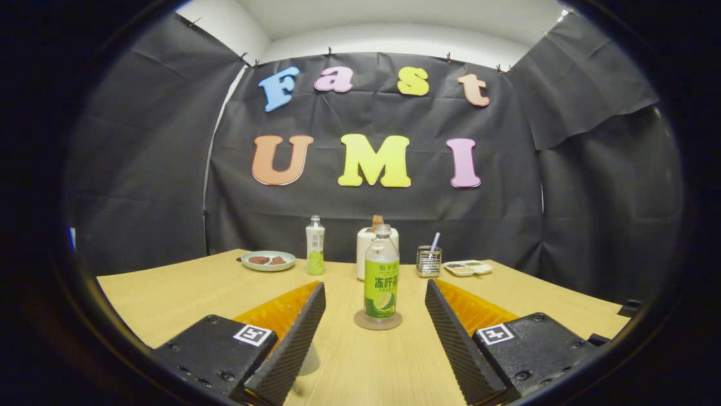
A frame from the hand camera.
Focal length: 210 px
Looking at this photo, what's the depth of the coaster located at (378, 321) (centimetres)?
33.5 cm
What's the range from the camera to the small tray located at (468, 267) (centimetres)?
62.9 cm
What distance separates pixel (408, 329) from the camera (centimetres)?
30.9 cm
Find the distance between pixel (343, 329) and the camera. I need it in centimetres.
31.5 cm
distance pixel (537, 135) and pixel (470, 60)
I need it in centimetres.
76.5 cm
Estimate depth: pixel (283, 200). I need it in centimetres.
93.7 cm
